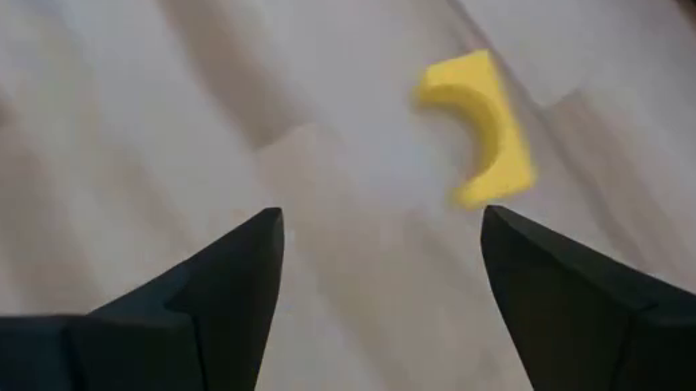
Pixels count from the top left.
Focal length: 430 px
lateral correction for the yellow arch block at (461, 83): right
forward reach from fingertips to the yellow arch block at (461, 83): 3.2in
